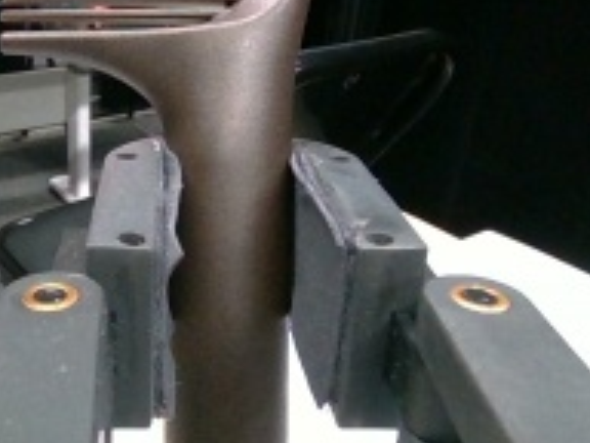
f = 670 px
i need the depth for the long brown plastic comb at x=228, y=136 0.098 m
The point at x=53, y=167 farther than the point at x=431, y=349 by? 1.958 m
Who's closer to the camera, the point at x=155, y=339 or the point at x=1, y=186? the point at x=155, y=339
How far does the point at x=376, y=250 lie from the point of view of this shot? 0.081 m
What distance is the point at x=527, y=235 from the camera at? 1.315 m
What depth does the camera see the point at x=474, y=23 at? 1.305 m
